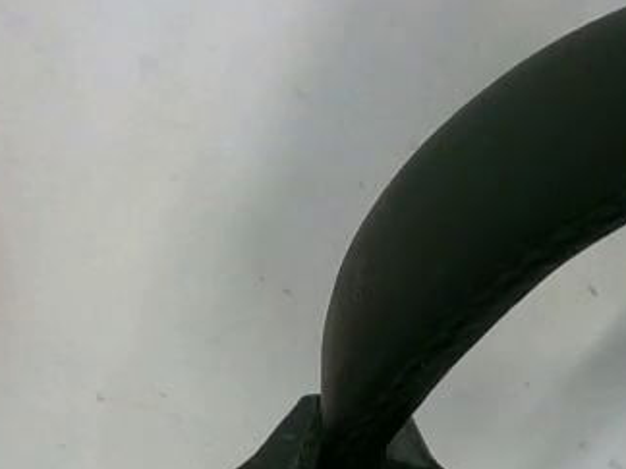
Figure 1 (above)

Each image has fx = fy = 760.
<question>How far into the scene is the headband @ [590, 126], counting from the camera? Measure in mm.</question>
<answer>84 millimeters, roughly.</answer>
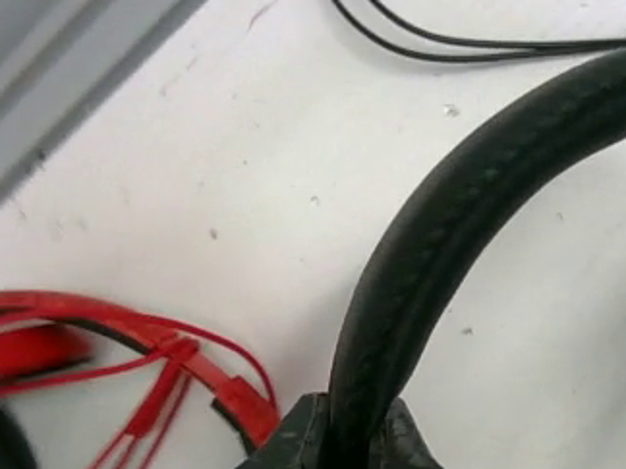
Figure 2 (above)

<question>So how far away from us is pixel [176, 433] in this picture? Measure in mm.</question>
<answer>Close to 317 millimeters.</answer>
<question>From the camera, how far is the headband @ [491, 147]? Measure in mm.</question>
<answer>117 millimeters or so.</answer>
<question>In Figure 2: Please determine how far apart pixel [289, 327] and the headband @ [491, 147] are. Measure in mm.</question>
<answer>Just about 193 millimeters.</answer>
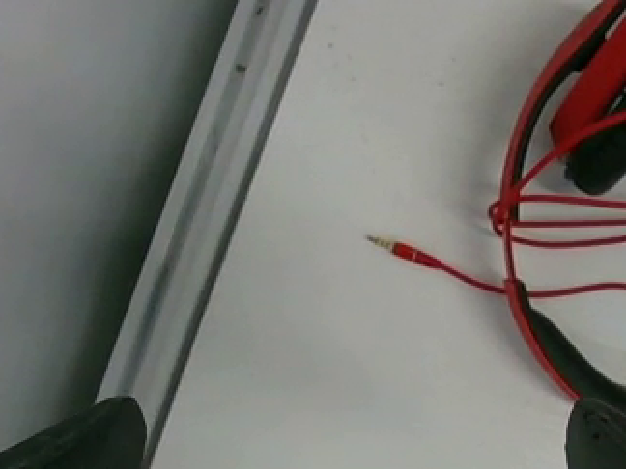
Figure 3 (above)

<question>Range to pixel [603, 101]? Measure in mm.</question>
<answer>Roughly 296 millimeters.</answer>
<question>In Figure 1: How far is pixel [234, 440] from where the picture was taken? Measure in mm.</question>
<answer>377 millimeters, roughly.</answer>
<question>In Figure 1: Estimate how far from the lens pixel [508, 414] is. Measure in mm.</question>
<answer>About 333 millimeters.</answer>
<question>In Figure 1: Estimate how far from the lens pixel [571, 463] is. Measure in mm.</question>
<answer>Its depth is about 341 millimeters.</answer>
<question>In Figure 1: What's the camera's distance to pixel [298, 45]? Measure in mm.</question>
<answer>About 266 millimeters.</answer>
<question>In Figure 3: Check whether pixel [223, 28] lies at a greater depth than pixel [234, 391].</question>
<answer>Yes</answer>
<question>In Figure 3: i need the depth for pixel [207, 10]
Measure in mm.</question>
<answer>Approximately 483 millimeters.</answer>
